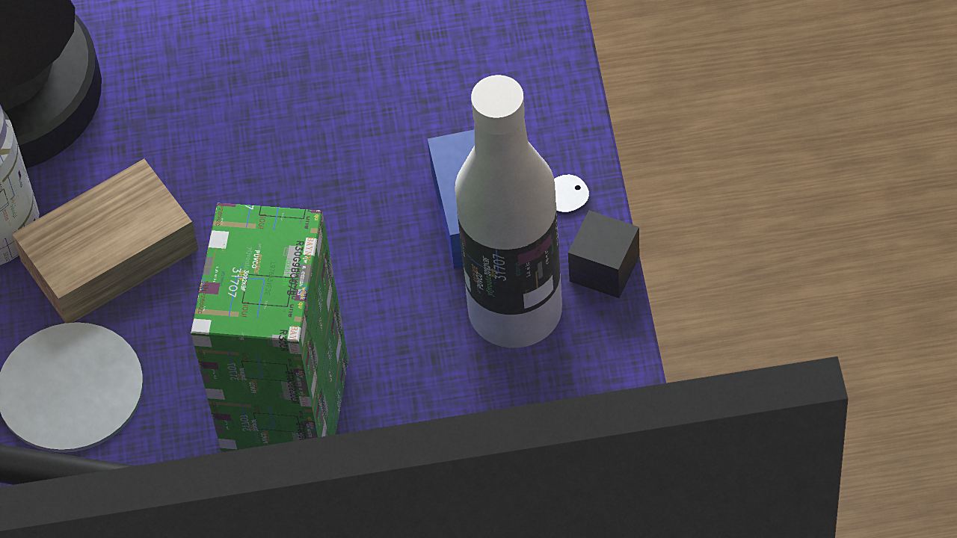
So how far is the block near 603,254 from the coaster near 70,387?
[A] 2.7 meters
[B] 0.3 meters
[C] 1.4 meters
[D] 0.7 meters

B

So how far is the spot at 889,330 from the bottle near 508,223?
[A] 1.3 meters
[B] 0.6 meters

A

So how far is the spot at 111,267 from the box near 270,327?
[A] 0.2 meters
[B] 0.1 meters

A

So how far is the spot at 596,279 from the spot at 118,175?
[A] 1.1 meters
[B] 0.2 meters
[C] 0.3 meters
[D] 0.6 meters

C

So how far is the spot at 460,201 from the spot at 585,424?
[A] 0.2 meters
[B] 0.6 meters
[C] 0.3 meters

B

